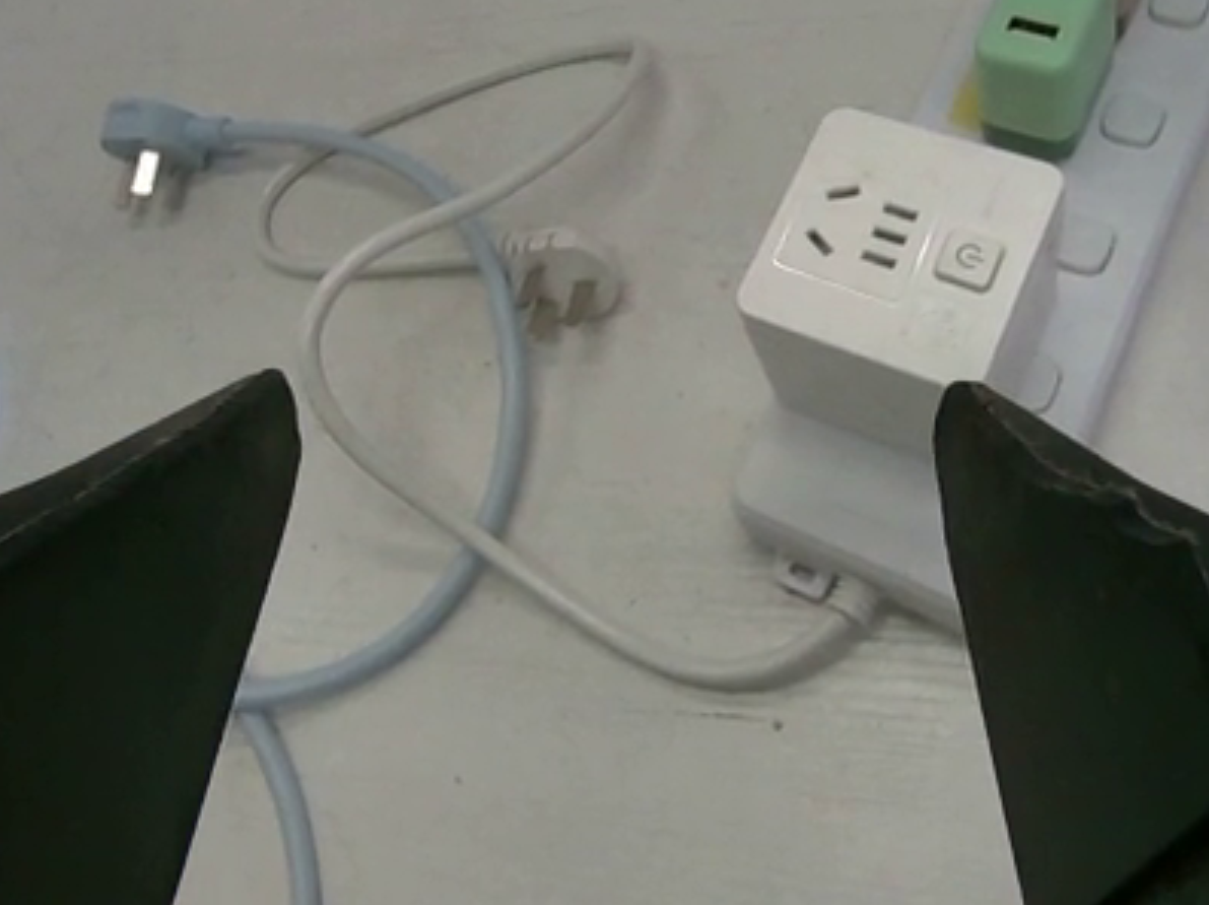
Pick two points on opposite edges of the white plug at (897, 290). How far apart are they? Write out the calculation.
Physical size: about 7.5 cm
Edges: (850, 427), (951, 139)
Size in the image = sqrt((951 - 850)^2 + (427 - 139)^2) = 305 px
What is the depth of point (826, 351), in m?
0.266
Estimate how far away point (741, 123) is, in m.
0.399
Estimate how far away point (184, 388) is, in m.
0.410
